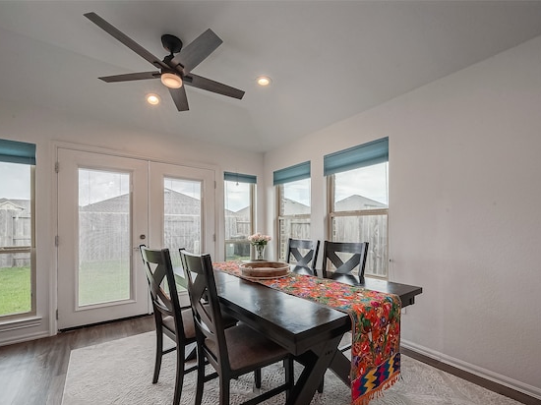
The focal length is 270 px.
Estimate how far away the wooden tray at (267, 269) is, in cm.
199.3
